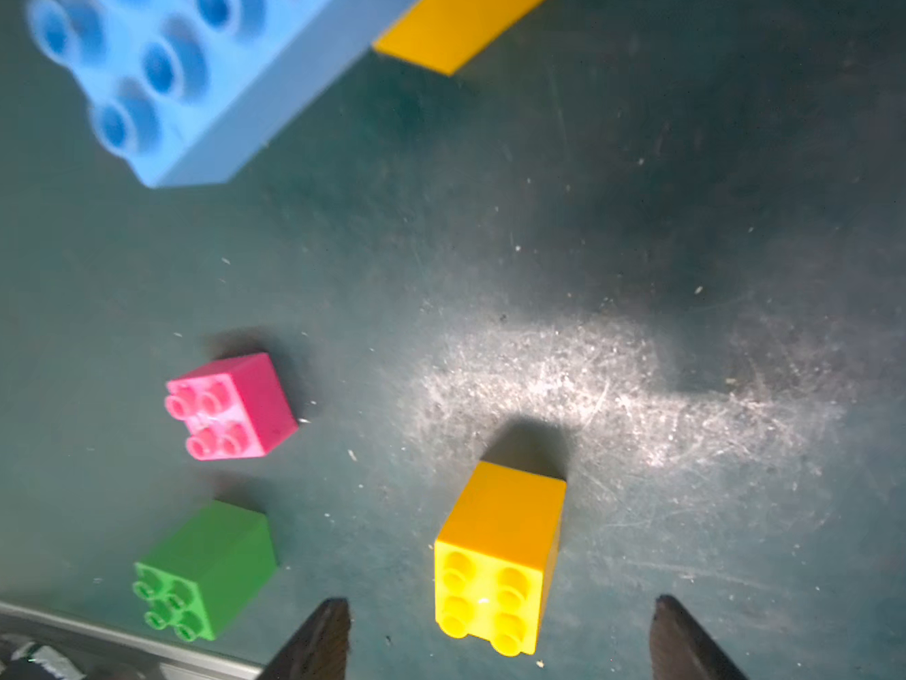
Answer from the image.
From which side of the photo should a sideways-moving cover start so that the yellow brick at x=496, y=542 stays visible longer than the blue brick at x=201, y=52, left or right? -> left
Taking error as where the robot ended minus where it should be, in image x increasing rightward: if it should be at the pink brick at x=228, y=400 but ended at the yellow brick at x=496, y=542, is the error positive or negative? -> positive
